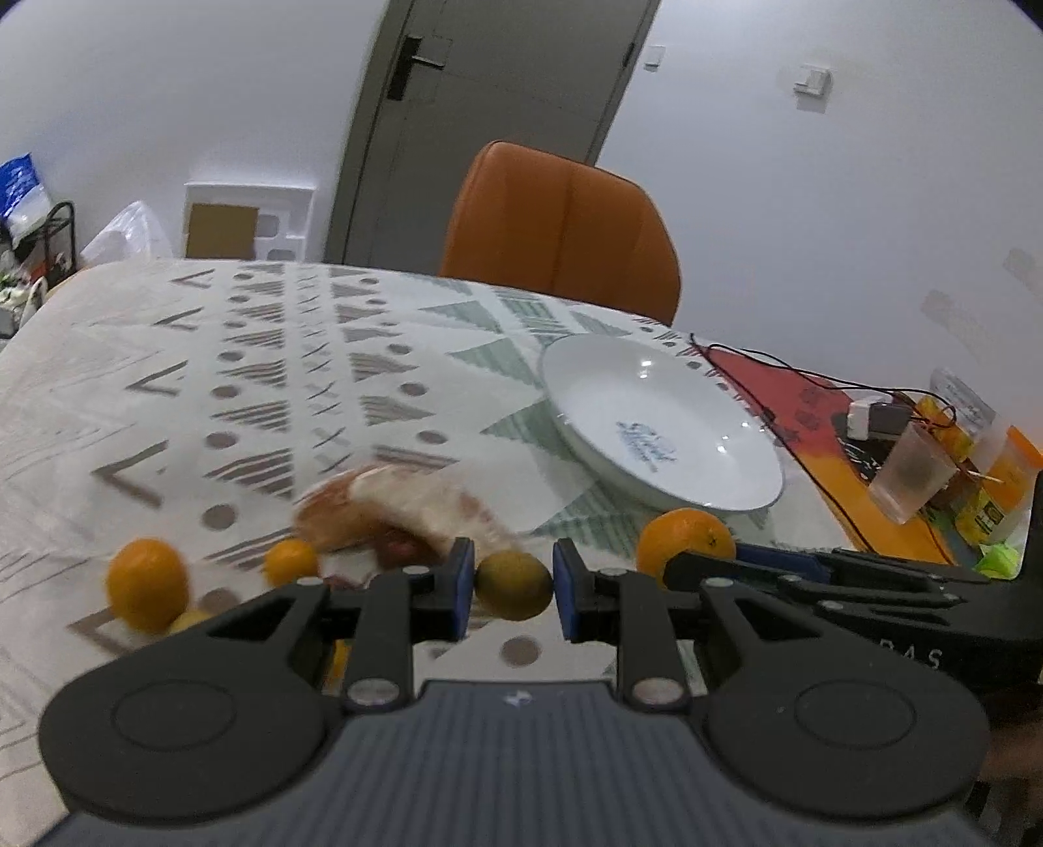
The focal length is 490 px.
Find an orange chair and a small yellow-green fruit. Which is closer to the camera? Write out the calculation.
Orange chair: pixel (561, 229), depth: about 77.4 cm
Small yellow-green fruit: pixel (514, 584), depth: about 12.6 cm
Depths: 12.6 < 77.4
Closer: small yellow-green fruit
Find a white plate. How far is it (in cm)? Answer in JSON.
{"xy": [662, 424], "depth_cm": 39.2}
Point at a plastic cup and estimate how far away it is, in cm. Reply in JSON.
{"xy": [910, 473], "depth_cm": 41.6}
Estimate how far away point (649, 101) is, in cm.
131.1
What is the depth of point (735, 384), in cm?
55.0
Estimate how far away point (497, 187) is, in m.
0.652
